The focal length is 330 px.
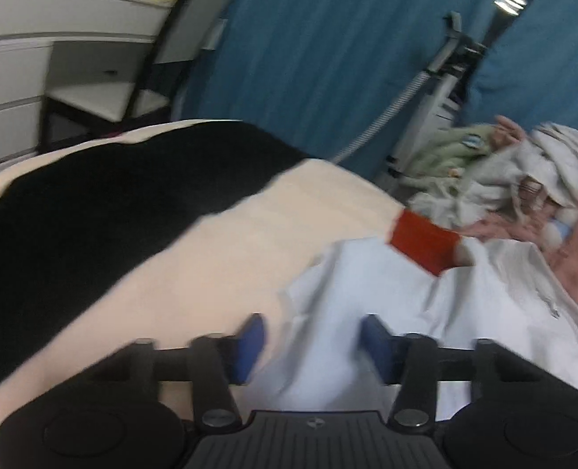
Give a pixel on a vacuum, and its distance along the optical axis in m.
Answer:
[447,80], 0.886 m

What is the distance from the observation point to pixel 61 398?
5.7cm

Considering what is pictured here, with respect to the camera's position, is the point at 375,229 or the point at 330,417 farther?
the point at 375,229

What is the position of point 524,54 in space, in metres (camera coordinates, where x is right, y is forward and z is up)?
(0.916, 0.906, 0.735)

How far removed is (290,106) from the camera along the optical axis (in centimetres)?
134.6

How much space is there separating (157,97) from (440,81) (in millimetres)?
1028

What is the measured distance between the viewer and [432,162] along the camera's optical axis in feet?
3.47

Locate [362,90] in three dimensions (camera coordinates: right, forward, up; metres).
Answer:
(0.290, 1.219, 0.588)

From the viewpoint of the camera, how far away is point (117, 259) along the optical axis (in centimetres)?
14.6

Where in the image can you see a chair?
(172,67)

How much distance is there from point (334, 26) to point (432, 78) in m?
0.49

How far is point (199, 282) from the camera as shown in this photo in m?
0.16

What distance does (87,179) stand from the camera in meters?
0.17

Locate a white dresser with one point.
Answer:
(26, 67)

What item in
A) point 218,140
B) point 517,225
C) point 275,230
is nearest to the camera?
point 275,230

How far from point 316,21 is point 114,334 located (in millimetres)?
1415

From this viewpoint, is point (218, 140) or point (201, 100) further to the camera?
point (201, 100)

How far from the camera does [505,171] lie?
2.592ft

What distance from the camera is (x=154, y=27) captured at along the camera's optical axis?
0.95 meters

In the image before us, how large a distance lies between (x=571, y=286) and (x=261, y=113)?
1351 mm
